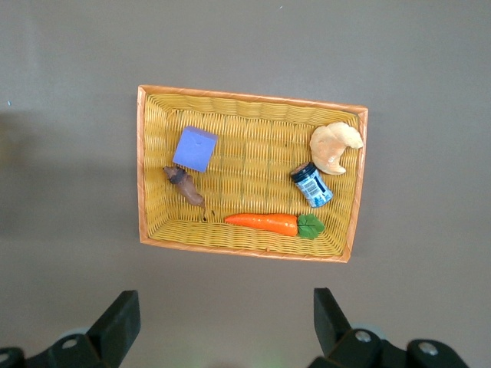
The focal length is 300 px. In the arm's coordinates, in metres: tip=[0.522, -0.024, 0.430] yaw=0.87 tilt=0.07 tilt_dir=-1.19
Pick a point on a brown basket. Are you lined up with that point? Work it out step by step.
Brown basket: at (263, 132)
Going straight down, the gripper lands at: (246, 177)
Error right in the image ~ 0.033 m
Error up in the image ~ 0.087 m
Image right, in the arm's axes = (cos(yaw), sin(yaw)) = (cos(0.87), sin(0.87)) = (0.645, 0.764)
Image up, in the arm's axes = (-sin(yaw), cos(yaw)) = (-0.764, 0.645)
Move = error right * image right + error up * image up = 0.033 * (0.645, 0.764) + 0.087 * (-0.764, 0.645) = (-0.045, 0.081) m
Target = tip + move = (0.522, -0.024) + (-0.045, 0.081) = (0.477, 0.057) m
Distance to move = sqrt((-0.045)**2 + 0.081**2) = 0.093 m
Lined up (within 0.02 m)? 0.093 >= 0.02, so no
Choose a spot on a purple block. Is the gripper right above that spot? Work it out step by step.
Purple block: at (196, 142)
Going straight down, the gripper lands at: (246, 177)
Error right in the image ~ -0.082 m
Error up in the image ~ 0.072 m
Image right, in the arm's axes = (cos(yaw), sin(yaw)) = (cos(0.87), sin(0.87)) = (0.645, 0.764)
Image up, in the arm's axes = (-sin(yaw), cos(yaw)) = (-0.764, 0.645)
Move = error right * image right + error up * image up = -0.082 * (0.645, 0.764) + 0.072 * (-0.764, 0.645) = (-0.108, -0.016) m
Target = tip + move = (0.522, -0.024) + (-0.108, -0.016) = (0.414, -0.040) m
Distance to move = sqrt((-0.108)**2 + (-0.016)**2) = 0.109 m
Lined up (within 0.02 m)? 0.109 >= 0.02, so no
